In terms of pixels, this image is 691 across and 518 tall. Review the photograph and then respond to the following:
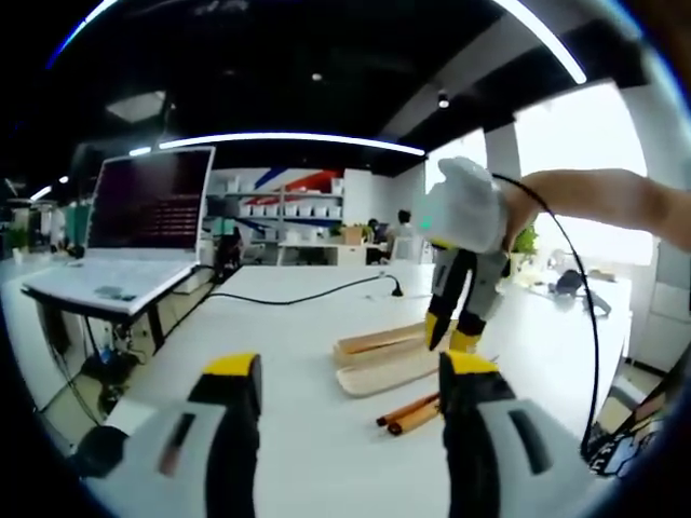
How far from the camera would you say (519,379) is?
0.681 feet

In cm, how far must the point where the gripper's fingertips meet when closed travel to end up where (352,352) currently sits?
20.9

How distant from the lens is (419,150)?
3822 millimetres

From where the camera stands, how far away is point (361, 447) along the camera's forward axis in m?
0.143

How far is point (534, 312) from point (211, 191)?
558.8 centimetres

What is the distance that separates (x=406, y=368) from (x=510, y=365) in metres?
0.165

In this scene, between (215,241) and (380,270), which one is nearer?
(380,270)

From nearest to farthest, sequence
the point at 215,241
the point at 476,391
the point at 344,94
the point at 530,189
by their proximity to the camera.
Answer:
the point at 476,391 < the point at 530,189 < the point at 344,94 < the point at 215,241

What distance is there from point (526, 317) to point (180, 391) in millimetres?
677

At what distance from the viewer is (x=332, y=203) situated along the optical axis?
5.019 meters

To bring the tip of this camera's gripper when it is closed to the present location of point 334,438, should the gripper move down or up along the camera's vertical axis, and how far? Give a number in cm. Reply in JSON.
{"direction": "down", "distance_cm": 11.4}

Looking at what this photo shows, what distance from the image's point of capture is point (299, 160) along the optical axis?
4812 millimetres

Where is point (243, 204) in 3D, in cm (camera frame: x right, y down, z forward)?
(-243.1, -115.3, 456.4)

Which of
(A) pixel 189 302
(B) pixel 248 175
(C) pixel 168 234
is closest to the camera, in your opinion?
(C) pixel 168 234

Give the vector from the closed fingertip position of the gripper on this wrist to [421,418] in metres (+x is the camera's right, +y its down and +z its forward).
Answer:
(0.070, 0.108, 0.047)

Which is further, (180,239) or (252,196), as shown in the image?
(252,196)

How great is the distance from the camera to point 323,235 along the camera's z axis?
3274 millimetres

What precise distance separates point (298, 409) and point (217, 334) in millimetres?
230

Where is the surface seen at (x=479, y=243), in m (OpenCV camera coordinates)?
(0.099, -0.010, 0.155)

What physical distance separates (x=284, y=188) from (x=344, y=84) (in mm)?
2861

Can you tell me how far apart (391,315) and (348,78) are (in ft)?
9.826

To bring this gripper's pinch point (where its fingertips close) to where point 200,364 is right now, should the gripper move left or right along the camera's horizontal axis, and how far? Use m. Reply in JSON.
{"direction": "left", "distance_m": 0.206}

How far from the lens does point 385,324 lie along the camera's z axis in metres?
0.440

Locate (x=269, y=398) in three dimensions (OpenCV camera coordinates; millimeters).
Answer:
(-90, 156, 199)

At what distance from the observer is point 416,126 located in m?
3.226

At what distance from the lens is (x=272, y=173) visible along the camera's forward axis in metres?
4.707

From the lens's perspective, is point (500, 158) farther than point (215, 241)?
No
